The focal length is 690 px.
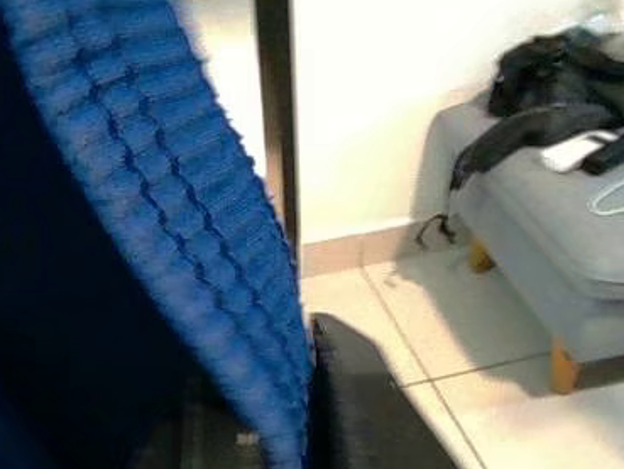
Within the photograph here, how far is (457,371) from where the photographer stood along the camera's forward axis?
3.701 feet

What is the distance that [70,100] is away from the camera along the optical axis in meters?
0.06

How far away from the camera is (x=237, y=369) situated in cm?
7.0

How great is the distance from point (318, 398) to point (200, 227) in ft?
0.08

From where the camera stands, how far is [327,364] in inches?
2.97

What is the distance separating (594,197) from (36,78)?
3.214 ft

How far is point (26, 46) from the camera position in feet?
0.19

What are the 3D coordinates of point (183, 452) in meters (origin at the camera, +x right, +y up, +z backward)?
(-0.013, -0.022, -0.067)

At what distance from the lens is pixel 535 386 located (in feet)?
3.63

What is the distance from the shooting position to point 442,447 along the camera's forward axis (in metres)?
0.07

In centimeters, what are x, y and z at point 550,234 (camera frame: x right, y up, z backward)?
(30.8, 0.0, -94.2)

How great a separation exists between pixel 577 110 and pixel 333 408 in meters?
1.05

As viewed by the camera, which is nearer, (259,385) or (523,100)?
(259,385)

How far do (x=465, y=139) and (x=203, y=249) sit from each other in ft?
3.61

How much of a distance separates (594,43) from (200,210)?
1.08m

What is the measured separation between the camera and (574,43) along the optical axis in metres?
1.04

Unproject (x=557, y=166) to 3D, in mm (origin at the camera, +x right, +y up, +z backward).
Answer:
(337, 94, -1004)

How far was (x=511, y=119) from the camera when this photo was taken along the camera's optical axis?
104.8cm

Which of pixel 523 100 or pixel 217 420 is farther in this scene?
pixel 523 100
